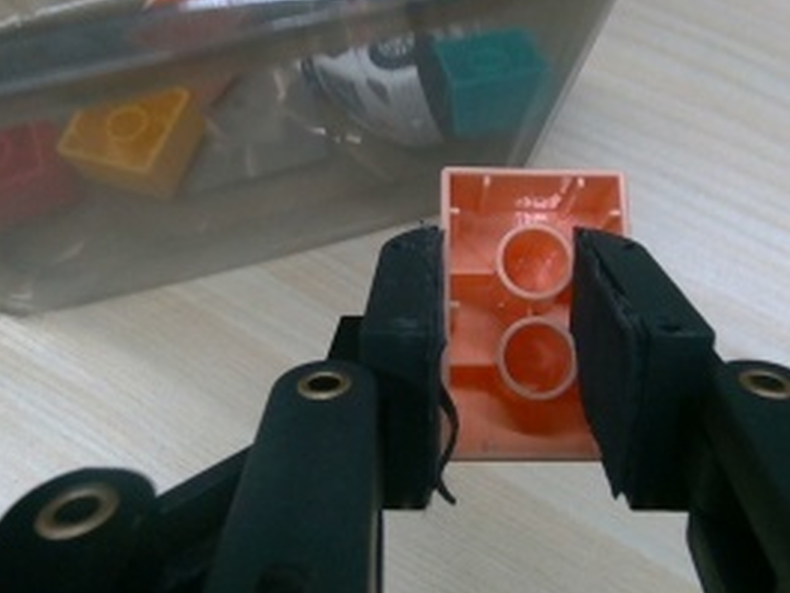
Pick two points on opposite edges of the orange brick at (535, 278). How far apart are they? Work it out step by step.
Real size ≈ 4.8 cm
Edge pixels: (535, 171), (535, 460)
Apparent size = 460 − 171 = 289 px
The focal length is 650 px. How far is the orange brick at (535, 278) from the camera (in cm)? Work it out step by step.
Depth = focal length × real size / apparent size = 650 × 4.8 / 289 = 10.8 cm
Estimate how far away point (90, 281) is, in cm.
19.0
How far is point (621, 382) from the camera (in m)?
0.080
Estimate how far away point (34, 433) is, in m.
0.195
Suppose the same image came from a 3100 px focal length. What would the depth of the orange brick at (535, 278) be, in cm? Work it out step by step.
Depth = focal length × real size / apparent size = 3100 × 4.8 / 289 = 51.5 cm
